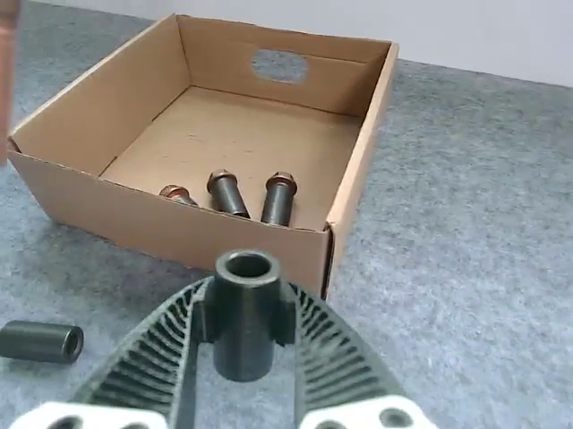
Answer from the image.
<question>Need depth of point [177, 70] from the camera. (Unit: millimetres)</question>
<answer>356 millimetres</answer>
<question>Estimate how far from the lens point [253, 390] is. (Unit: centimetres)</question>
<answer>19.1 centimetres</answer>
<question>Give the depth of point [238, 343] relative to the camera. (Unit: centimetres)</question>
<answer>11.4 centimetres</answer>
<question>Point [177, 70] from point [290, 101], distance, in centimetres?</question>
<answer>10.3 centimetres</answer>
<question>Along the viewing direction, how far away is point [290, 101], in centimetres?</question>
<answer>35.8 centimetres</answer>
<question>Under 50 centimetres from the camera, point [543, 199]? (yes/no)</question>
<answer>yes</answer>
